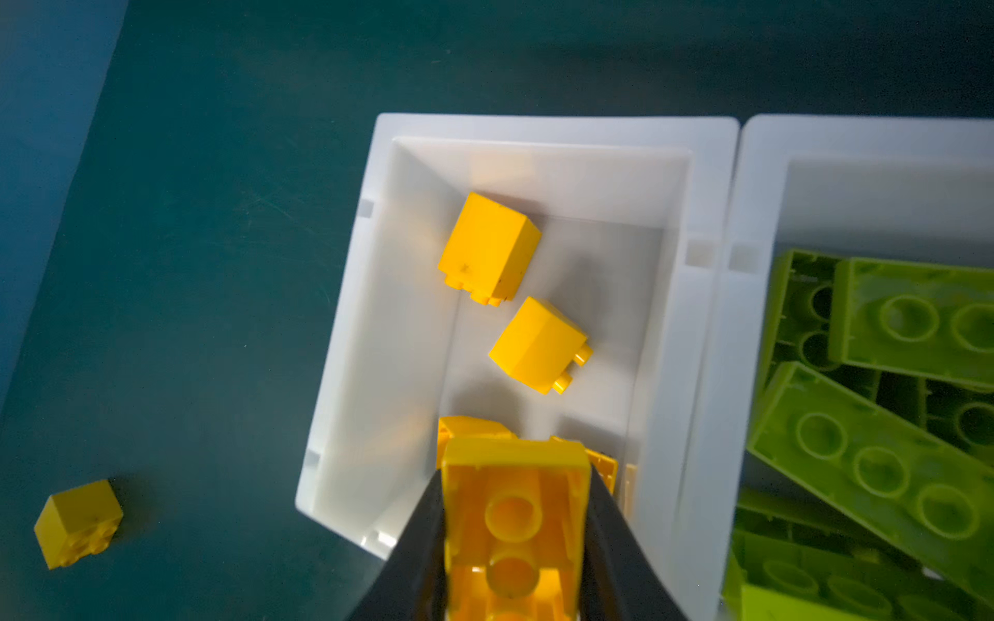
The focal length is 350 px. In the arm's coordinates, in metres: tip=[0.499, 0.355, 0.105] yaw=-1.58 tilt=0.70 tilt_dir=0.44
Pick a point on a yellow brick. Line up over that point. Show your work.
Yellow brick: at (513, 536)
Going straight down, the gripper lands at: (513, 500)
Gap right in the image ≈ 0.007 m
Gap up in the image ≈ 0.001 m
Image right, in the arm's axes = (cos(yaw), sin(yaw)) = (cos(-1.58), sin(-1.58)) = (-0.009, -1.000)
Image up, in the arm's axes = (-sin(yaw), cos(yaw)) = (1.000, -0.009)
Move = gap right × image right + gap up × image up = 0.007 × (-0.009, -1.000) + 0.001 × (1.000, -0.009) = (0.001, -0.007) m
Goal = tip + move = (0.499, 0.355) + (0.001, -0.007) = (0.500, 0.348) m
Distance to move = √(0.001² + (-0.007)²) = 0.007 m
Lined up to begin with (within 0.02 m)? 0.007 < 0.02, so yes
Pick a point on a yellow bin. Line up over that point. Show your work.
Yellow bin: at (537, 125)
Going straight down, the gripper lands at: (513, 500)
Gap right in the image ≈ 0.005 m
Gap up in the image ≈ 0.109 m
Image right, in the arm's axes = (cos(yaw), sin(yaw)) = (cos(-1.58), sin(-1.58)) = (-0.009, -1.000)
Image up, in the arm's axes = (-sin(yaw), cos(yaw)) = (1.000, -0.009)
Move = gap right × image right + gap up × image up = 0.005 × (-0.009, -1.000) + 0.109 × (1.000, -0.009) = (0.109, -0.006) m
Goal = tip + move = (0.499, 0.355) + (0.109, -0.006) = (0.608, 0.349) m
Distance to move = √(0.109² + (-0.006)²) = 0.109 m
Lined up to begin with (within 0.02 m)? 0.109 ≥ 0.02, so no
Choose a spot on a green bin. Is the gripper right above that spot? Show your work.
Green bin: at (860, 138)
Going straight down, the gripper lands at: (513, 500)
Gap right in the image ≈ 0.088 m
Gap up in the image ≈ 0.087 m
Image right, in the arm's axes = (cos(yaw), sin(yaw)) = (cos(-1.58), sin(-1.58)) = (-0.009, -1.000)
Image up, in the arm's axes = (-sin(yaw), cos(yaw)) = (1.000, -0.009)
Move = gap right × image right + gap up × image up = 0.088 × (-0.009, -1.000) + 0.087 × (1.000, -0.009) = (0.086, -0.089) m
Goal = tip + move = (0.499, 0.355) + (0.086, -0.089) = (0.585, 0.266) m
Distance to move = √(0.086² + (-0.089)²) = 0.124 m
Lined up (within 0.02 m)? 0.124 ≥ 0.02, so no
